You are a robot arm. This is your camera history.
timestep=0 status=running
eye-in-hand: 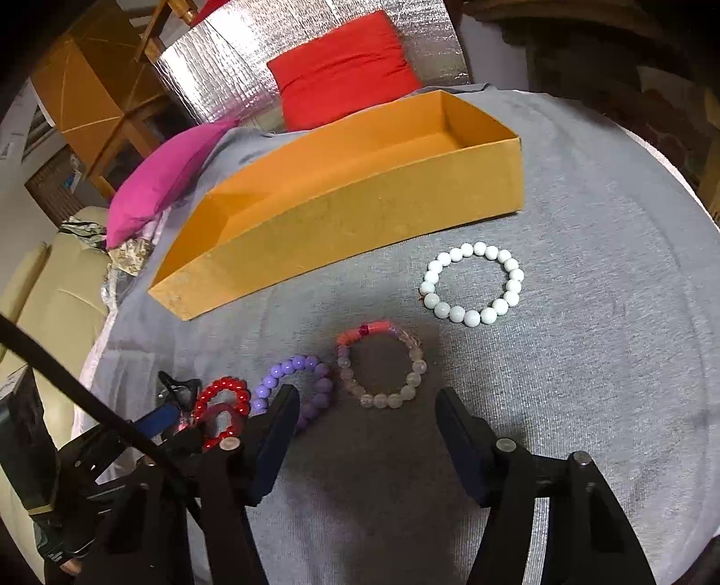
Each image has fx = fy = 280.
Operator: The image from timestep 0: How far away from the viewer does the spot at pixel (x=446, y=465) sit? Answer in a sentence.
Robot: The picture puts the spot at pixel (x=446, y=465) at a depth of 11.8 cm.
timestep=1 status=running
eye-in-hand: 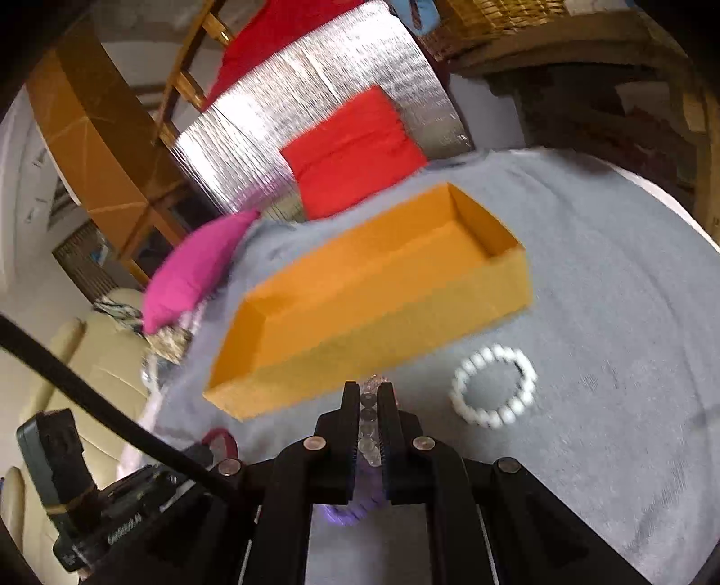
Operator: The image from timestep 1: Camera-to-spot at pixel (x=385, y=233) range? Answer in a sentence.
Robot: From the lens, the spot at pixel (x=385, y=233) is about 37.0 cm away.
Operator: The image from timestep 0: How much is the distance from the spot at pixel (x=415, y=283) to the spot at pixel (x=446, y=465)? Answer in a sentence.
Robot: The Euclidean distance from the spot at pixel (x=415, y=283) to the spot at pixel (x=446, y=465) measures 11.5 cm.
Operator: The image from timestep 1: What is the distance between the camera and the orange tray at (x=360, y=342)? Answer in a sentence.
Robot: The depth of the orange tray at (x=360, y=342) is 22.6 cm.
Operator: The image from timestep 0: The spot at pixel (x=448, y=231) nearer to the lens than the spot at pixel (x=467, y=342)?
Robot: nope
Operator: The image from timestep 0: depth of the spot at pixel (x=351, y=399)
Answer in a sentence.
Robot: The depth of the spot at pixel (x=351, y=399) is 15.5 cm.
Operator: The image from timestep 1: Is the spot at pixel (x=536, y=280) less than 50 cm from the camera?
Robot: yep
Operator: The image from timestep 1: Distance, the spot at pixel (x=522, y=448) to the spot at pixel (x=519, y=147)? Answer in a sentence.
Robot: The spot at pixel (x=522, y=448) and the spot at pixel (x=519, y=147) sit about 107.8 cm from each other.
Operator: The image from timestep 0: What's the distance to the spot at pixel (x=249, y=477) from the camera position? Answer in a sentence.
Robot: The camera is separated from the spot at pixel (x=249, y=477) by 6.3 cm.
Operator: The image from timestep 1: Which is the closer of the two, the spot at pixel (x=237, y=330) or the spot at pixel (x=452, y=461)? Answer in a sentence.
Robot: Of the spot at pixel (x=237, y=330) and the spot at pixel (x=452, y=461), nearest the camera position is the spot at pixel (x=452, y=461).
